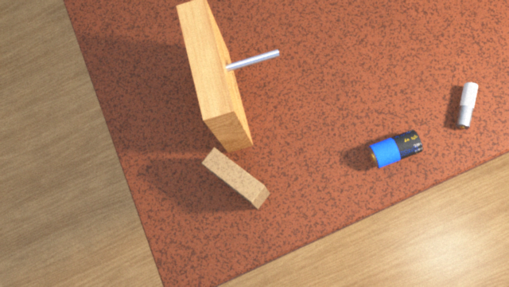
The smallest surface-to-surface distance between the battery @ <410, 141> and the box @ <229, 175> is 11.8 centimetres.
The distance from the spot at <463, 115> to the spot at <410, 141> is 6.8 centimetres.
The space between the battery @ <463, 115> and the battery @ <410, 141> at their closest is 4.6 centimetres.
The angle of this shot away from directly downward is 18 degrees.
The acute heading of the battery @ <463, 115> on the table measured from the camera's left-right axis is 73 degrees.
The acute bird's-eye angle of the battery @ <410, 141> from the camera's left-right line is 20 degrees.
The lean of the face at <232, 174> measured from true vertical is 90 degrees.
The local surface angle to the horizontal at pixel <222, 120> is 90 degrees.
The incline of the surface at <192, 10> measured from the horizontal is 0 degrees.
